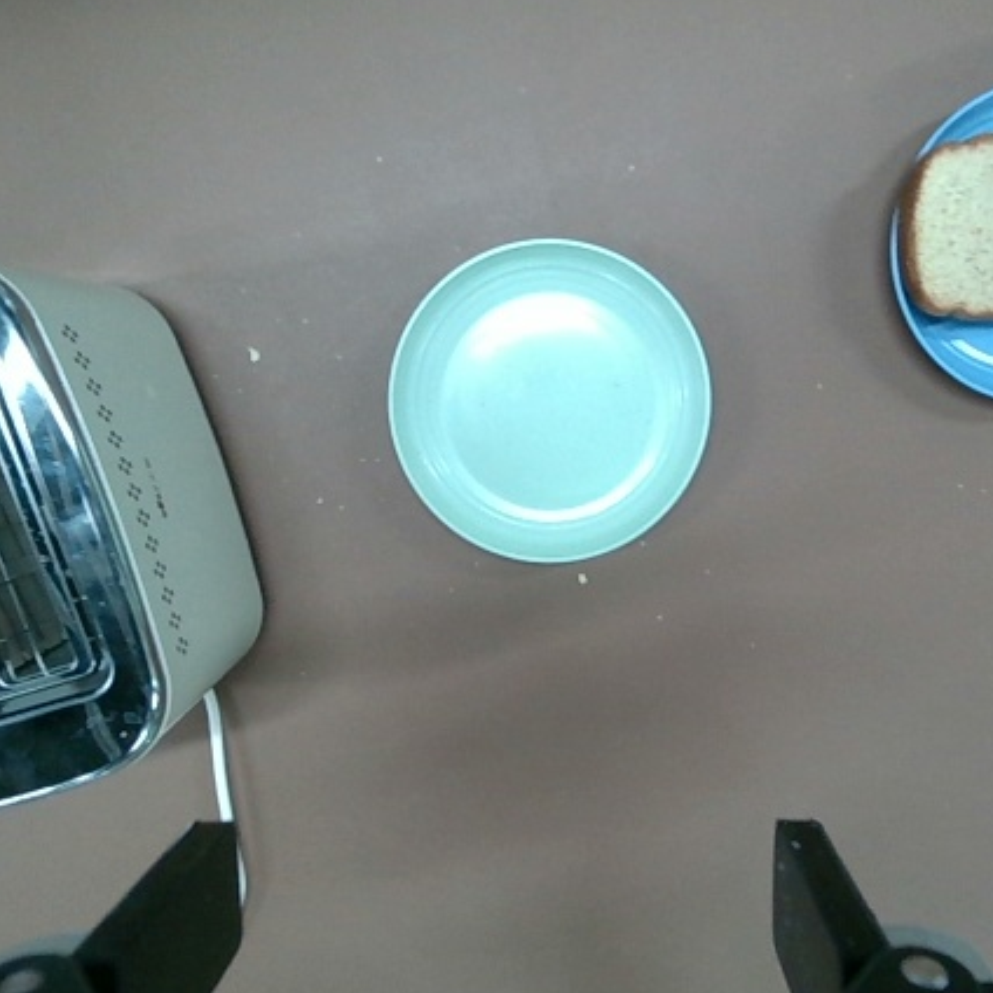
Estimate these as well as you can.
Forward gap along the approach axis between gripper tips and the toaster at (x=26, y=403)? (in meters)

0.236 meters or so.

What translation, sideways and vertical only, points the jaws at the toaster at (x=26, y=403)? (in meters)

Shift 0.226 meters to the left and 0.082 meters up.

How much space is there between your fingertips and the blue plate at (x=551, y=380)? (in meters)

approx 0.435 meters

